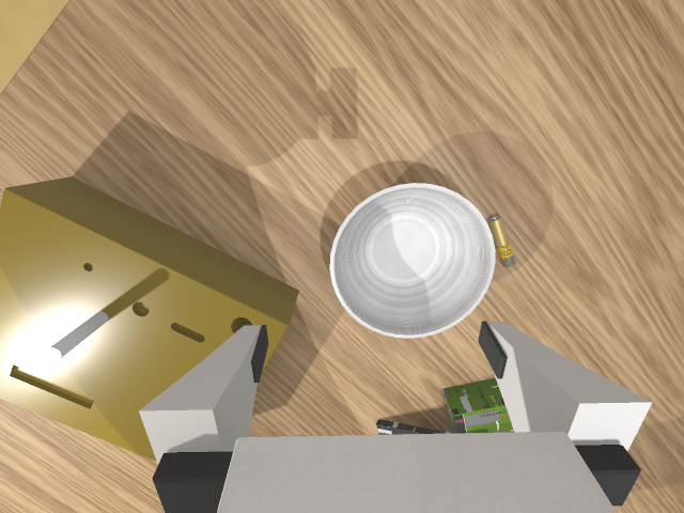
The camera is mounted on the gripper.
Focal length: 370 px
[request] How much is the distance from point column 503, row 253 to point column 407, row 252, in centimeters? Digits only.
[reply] 8
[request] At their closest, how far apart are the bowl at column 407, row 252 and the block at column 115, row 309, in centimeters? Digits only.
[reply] 4
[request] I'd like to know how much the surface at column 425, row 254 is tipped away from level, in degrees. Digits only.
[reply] 0
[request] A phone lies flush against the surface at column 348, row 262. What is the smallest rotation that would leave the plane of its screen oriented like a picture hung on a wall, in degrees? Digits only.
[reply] 37
